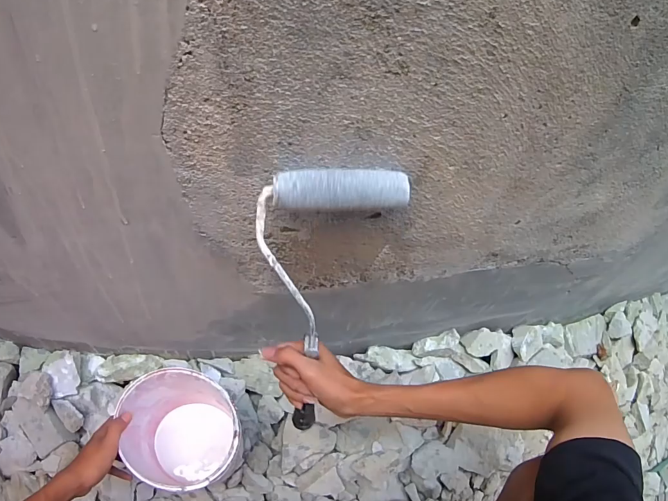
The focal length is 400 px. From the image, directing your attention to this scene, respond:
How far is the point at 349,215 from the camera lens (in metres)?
0.394

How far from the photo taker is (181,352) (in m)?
0.643

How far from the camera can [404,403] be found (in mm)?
391

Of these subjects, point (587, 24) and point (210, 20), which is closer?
point (210, 20)

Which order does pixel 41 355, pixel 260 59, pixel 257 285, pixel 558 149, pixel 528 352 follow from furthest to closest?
pixel 528 352 → pixel 41 355 → pixel 257 285 → pixel 558 149 → pixel 260 59

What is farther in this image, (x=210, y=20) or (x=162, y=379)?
(x=162, y=379)

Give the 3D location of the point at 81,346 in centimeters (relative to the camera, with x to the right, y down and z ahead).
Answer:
(-43.9, 18.2, 58.9)

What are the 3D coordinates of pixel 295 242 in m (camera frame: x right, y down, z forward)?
(-0.040, -0.009, 0.415)

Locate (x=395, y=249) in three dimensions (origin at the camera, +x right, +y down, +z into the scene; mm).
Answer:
(72, -1, 462)

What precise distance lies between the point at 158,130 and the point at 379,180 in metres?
0.181

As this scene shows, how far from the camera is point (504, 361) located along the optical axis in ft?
2.562

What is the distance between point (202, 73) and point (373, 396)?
13.43 inches

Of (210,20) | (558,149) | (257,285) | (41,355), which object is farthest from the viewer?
(41,355)

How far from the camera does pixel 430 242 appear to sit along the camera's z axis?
0.462 meters

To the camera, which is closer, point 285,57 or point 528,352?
point 285,57

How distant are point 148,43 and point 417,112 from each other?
20.5 cm

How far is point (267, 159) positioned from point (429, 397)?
28.4 centimetres

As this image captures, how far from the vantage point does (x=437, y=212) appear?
0.413 metres

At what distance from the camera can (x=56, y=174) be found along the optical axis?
0.274 meters

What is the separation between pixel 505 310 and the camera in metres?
0.738

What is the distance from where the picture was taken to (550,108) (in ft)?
1.015

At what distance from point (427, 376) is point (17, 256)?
0.710 metres

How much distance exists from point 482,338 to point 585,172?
43.4 cm
